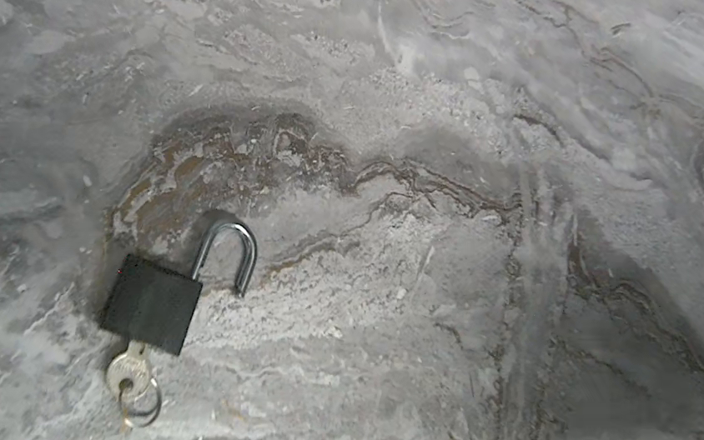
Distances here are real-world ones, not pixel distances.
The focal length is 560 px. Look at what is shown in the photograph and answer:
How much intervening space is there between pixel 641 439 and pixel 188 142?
294 mm

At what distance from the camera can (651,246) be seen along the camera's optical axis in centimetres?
37.6

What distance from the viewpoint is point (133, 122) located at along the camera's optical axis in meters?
0.23

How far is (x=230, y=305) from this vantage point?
0.23 metres

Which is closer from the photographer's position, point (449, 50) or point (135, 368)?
point (135, 368)

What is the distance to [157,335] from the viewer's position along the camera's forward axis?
8.15 inches

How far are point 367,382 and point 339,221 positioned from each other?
0.231 ft

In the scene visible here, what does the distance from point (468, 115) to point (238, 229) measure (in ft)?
0.50

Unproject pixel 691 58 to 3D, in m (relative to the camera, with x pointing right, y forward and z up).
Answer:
(0.252, 0.442, 0.114)

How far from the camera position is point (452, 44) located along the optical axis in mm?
326

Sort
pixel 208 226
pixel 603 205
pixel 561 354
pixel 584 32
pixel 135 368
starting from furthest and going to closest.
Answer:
pixel 584 32, pixel 603 205, pixel 561 354, pixel 208 226, pixel 135 368

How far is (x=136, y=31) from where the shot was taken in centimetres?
23.5

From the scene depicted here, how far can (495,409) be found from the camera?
291 mm

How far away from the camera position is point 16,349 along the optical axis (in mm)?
193

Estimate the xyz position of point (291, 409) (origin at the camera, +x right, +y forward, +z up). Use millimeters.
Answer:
(-27, 239, -75)

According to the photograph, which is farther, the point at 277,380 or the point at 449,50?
the point at 449,50

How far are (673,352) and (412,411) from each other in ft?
0.64

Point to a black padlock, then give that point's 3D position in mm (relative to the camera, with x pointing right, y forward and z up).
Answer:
(151,302), at (-77, 207, -29)
